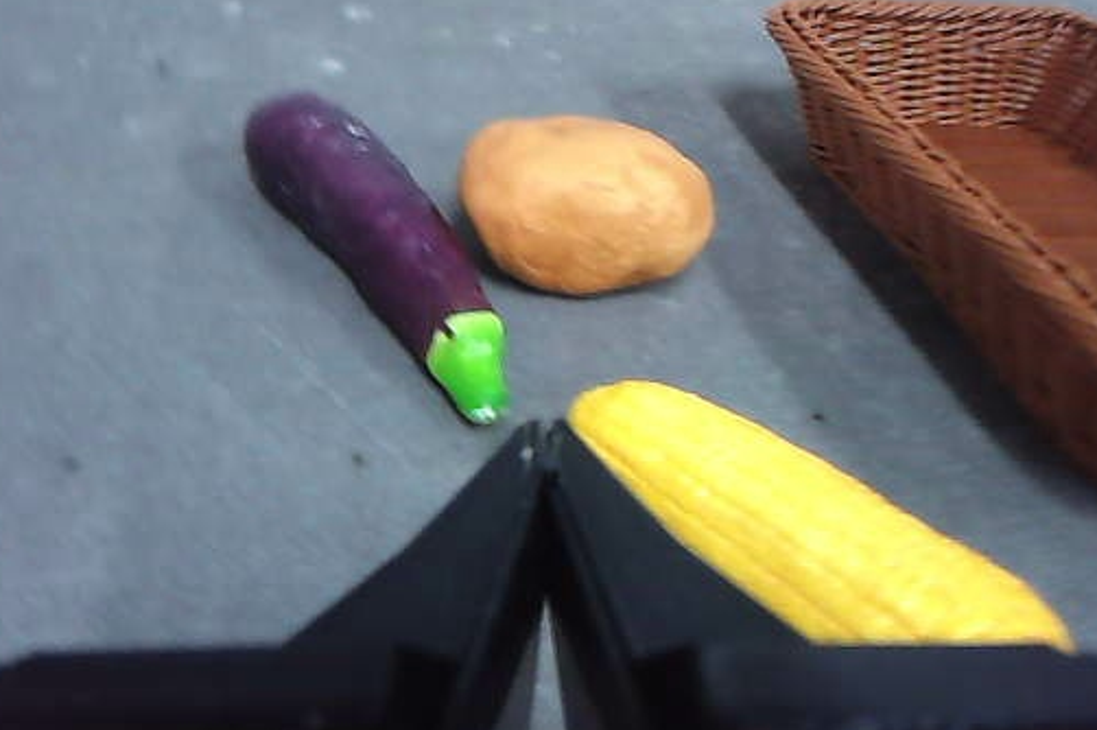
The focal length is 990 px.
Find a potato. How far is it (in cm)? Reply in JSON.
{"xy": [586, 199], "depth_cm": 32.6}
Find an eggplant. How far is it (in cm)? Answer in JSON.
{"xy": [374, 241], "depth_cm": 31.5}
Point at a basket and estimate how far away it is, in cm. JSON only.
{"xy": [1052, 219], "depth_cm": 44.5}
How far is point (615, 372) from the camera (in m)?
0.324
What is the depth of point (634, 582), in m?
0.088
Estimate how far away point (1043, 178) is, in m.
0.478
